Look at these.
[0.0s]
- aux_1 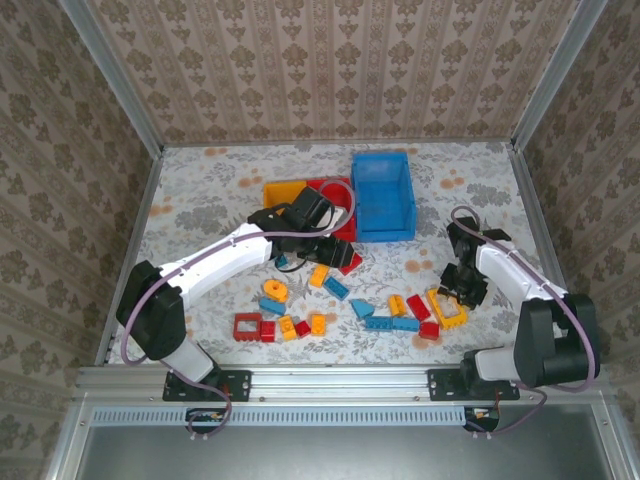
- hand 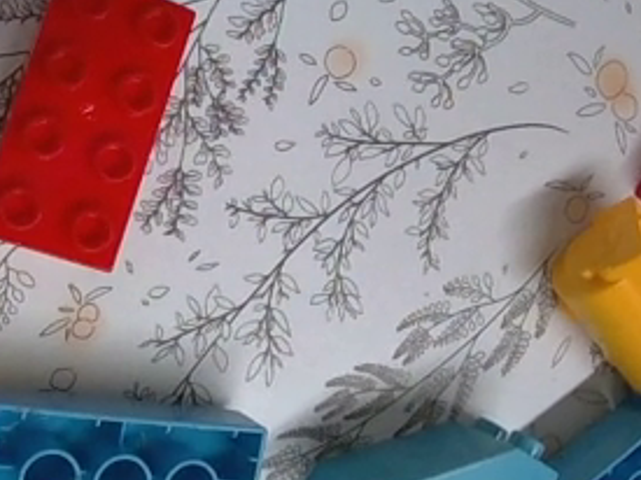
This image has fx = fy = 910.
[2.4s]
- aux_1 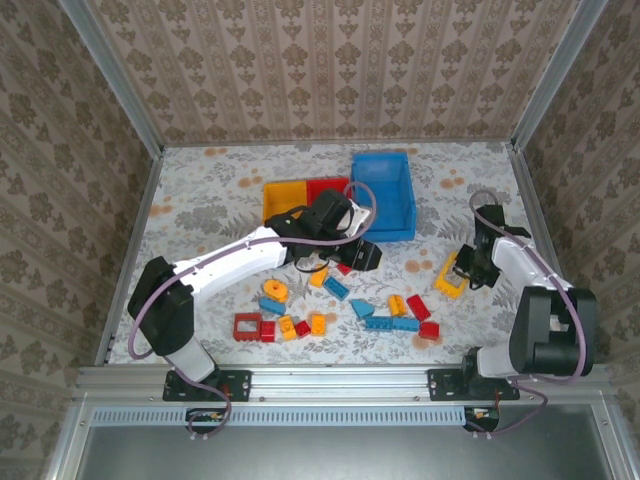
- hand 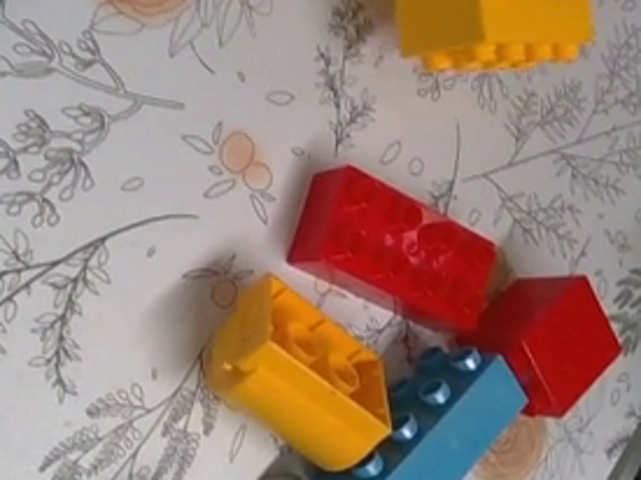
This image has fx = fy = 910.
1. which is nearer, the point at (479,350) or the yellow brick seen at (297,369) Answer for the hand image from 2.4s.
The yellow brick seen at (297,369), by the look of it.
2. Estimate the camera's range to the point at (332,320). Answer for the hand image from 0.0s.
247 millimetres, roughly.
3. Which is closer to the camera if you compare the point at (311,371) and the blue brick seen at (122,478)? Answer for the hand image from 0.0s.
The blue brick seen at (122,478), I think.
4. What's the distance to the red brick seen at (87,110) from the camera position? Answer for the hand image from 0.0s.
About 197 millimetres from the camera.
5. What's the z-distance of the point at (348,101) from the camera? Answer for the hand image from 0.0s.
About 246 millimetres.
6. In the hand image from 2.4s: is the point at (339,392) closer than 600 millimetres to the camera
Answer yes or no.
yes
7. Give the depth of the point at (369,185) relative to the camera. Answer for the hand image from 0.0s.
249 millimetres, roughly.
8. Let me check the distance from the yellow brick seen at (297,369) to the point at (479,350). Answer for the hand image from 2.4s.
Around 83 millimetres, point to point.
